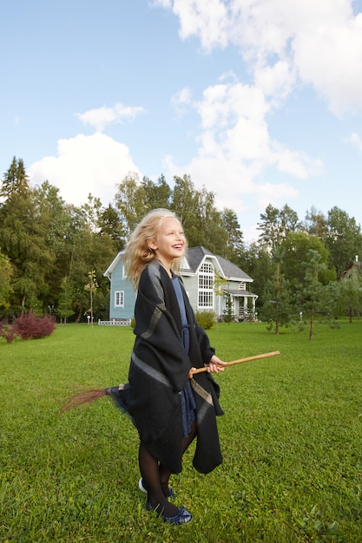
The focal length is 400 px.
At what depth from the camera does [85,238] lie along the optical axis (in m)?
35.5

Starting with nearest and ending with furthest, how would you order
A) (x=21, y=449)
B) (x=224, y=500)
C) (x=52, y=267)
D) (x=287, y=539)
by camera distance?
(x=287, y=539) < (x=224, y=500) < (x=21, y=449) < (x=52, y=267)

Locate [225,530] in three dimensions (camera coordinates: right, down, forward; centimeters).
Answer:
(26, 152, 235)

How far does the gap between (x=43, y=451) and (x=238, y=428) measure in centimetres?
190

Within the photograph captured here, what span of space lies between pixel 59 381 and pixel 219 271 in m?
25.8

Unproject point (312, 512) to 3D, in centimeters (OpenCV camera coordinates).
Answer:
(82, 150, 249)

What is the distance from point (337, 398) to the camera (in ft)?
17.6

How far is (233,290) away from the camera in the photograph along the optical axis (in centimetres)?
3438

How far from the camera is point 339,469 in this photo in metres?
3.13

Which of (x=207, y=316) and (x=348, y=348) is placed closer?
(x=348, y=348)

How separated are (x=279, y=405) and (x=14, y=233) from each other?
30.2m

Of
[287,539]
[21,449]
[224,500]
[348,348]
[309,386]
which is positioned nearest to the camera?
[287,539]

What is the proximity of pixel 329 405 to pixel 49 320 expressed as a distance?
13700 mm

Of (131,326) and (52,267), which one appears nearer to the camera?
(131,326)

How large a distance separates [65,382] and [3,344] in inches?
327

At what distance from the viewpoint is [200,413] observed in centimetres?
244

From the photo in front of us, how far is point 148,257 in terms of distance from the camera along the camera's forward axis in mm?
2693

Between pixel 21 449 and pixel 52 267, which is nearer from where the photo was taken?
pixel 21 449

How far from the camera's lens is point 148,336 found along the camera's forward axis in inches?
91.3

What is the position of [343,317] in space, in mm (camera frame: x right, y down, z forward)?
(13531, 3871, 33375)

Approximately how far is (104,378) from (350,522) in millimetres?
5046

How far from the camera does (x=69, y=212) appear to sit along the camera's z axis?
126ft

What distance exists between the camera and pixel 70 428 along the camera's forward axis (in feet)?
13.8
